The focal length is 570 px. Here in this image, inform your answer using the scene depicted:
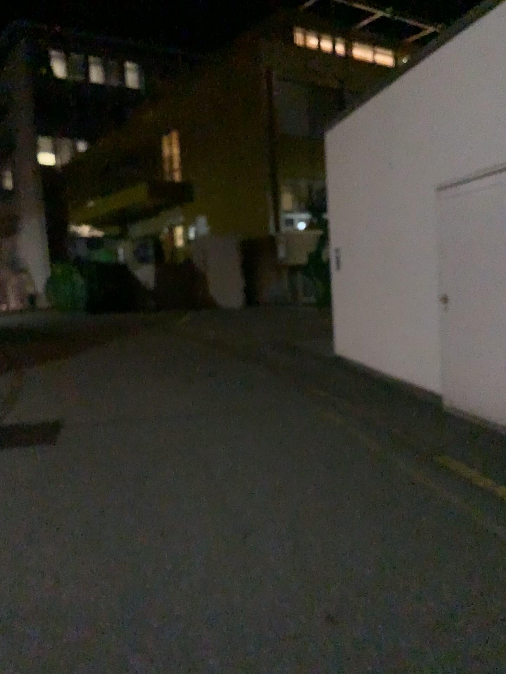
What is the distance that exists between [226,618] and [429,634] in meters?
0.83

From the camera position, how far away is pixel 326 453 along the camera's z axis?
4461mm

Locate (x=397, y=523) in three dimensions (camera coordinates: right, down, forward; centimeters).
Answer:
(83, 110, 324)

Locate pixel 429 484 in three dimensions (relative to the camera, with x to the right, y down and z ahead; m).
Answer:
(1.18, 1.03, 3.79)

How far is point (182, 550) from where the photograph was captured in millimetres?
2988

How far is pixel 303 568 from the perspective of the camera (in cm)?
278

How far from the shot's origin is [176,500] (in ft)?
11.9

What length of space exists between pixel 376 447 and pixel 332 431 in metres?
0.53

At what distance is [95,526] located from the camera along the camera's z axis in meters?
3.27

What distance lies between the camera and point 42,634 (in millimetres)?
2340

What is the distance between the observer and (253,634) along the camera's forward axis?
2.31m

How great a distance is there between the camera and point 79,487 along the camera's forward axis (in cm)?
386

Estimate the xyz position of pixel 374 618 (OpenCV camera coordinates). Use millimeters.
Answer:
(510, 1206, 2385)

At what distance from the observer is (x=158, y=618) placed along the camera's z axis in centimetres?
243

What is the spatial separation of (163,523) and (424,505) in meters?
1.57
